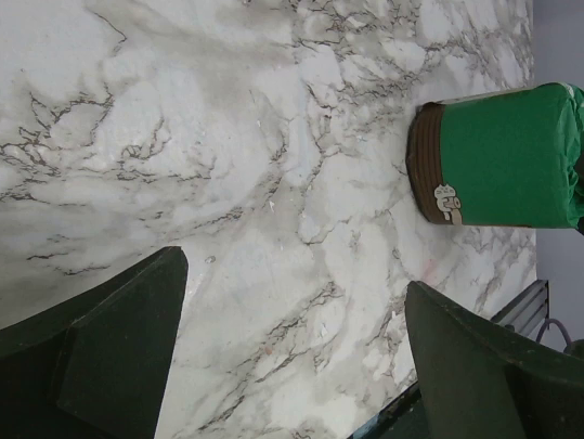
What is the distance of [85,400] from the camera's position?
0.075 meters

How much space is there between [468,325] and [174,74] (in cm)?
16.7

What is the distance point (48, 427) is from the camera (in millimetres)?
63

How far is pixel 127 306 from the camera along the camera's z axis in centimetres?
10.9

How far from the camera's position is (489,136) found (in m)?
0.322

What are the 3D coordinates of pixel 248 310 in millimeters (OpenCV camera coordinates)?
(-24, 50, 231)

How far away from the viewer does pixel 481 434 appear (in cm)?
9.0

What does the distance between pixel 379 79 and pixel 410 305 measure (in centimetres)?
23.4

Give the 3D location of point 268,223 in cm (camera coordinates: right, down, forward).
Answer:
(-1.3, 0.3, 24.3)

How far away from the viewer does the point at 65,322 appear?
0.298 feet

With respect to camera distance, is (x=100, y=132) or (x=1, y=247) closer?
(x=1, y=247)

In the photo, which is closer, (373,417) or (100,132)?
(100,132)

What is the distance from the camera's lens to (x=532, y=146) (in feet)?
0.989

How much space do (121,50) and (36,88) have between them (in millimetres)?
39

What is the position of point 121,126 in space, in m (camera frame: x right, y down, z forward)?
(-0.071, -0.039, 0.182)

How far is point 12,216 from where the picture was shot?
152 millimetres

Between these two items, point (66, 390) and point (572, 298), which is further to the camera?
point (572, 298)

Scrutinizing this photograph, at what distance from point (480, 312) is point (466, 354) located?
45.6cm

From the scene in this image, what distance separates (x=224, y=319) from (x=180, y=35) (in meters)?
0.139

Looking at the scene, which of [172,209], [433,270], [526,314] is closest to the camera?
[172,209]

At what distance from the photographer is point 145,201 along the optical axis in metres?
0.189

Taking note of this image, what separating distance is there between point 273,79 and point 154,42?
0.074 meters

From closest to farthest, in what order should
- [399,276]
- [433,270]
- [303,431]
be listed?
1. [303,431]
2. [399,276]
3. [433,270]
